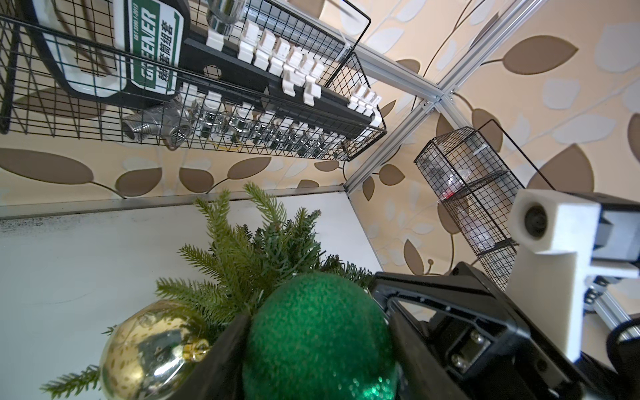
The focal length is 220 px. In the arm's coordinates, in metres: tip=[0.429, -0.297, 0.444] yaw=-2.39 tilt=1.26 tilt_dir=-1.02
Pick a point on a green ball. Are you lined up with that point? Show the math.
Green ball: pixel (319, 338)
Where the gripper would land, going straight down: (319, 326)
Error right in the image ≈ -0.015 m
Error up in the image ≈ -0.010 m
Image right, in the arm's axes = (cos(yaw), sin(yaw)) = (cos(-2.39), sin(-2.39)) = (-0.731, -0.683)
Image up, in the arm's axes = (-sin(yaw), cos(yaw)) = (0.683, -0.731)
Move = error right * image right + error up * image up = -0.015 * (-0.731, -0.683) + (-0.010) * (0.683, -0.731) = (0.004, 0.018) m
New position = tip + move = (0.429, -0.297) + (0.004, 0.018) = (0.433, -0.279) m
Distance to move = sqrt(0.004^2 + 0.018^2) = 0.018 m
Lined up (within 0.02 m)? 0.018 < 0.02, so yes
